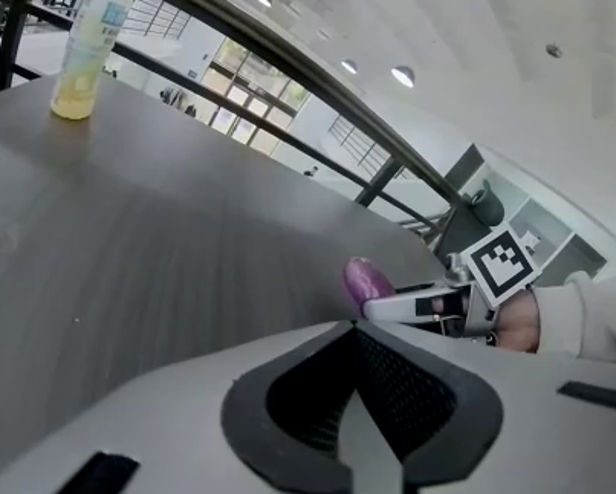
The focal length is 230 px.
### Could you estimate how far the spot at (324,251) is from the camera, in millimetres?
Roughly 395 millimetres

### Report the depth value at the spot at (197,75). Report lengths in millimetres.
Roughly 5209 millimetres

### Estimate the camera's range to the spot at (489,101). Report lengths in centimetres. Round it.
Roughly 273 centimetres

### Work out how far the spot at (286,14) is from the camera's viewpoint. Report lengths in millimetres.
Roughly 4345 millimetres

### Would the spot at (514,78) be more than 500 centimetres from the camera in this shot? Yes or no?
No

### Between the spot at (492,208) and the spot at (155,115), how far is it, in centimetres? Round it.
Roughly 129 centimetres

